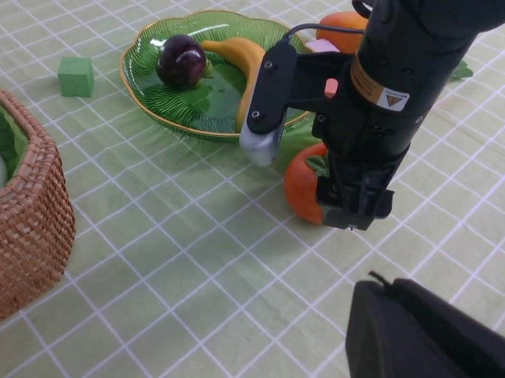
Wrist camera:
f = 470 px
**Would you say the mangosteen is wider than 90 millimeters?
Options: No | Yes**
No

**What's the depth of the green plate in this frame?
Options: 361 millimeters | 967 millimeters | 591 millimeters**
591 millimeters

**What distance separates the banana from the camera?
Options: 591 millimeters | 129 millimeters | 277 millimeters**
591 millimeters

